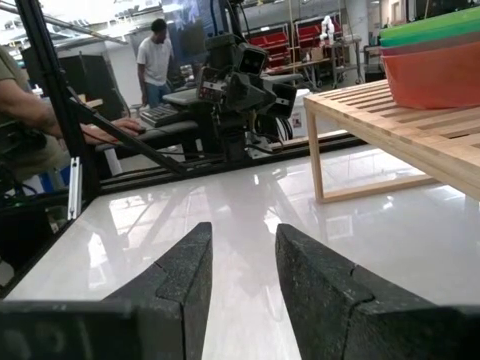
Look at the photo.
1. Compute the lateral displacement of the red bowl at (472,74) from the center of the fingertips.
17.4 centimeters right, approximately.
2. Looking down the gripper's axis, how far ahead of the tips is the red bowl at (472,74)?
14.9 centimeters or so.
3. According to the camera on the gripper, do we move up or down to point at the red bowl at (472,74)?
Looks like up.
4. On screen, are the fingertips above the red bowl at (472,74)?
No.
